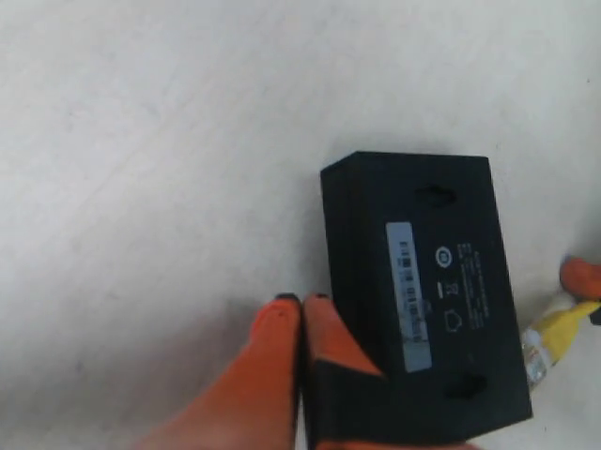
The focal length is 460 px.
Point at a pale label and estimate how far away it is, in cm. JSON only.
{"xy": [409, 295], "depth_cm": 11.9}
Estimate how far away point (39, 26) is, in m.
0.115
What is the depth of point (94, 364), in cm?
10.5
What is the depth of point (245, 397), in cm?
7.1
